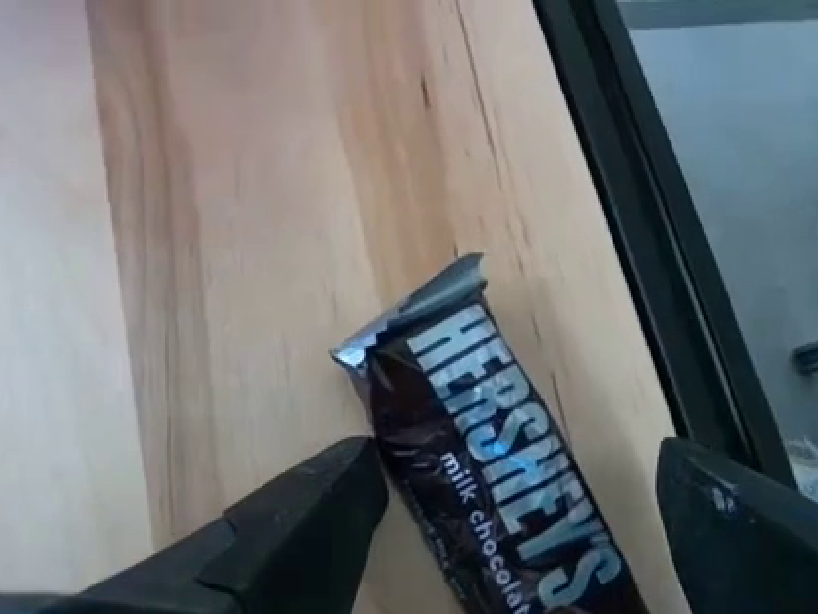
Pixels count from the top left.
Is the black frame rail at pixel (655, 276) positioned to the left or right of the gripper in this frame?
Aligning the TCP with the black frame rail at pixel (655, 276) requires a shift to the right.

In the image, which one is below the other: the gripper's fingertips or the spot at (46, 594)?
In the image, the spot at (46, 594) is below the gripper's fingertips.

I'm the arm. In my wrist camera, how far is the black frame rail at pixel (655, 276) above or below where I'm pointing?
The vertical component of the black frame rail at pixel (655, 276)'s offset from the gripper axis, in the wrist image, is 2.6 centimeters up.

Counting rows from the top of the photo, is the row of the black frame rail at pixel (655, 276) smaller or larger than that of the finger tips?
The row number is smaller for the black frame rail at pixel (655, 276).

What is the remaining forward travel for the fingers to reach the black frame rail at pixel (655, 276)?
Depth-wise, along the approach, the black frame rail at pixel (655, 276) lies in front of the fingers by 3.4 centimeters.

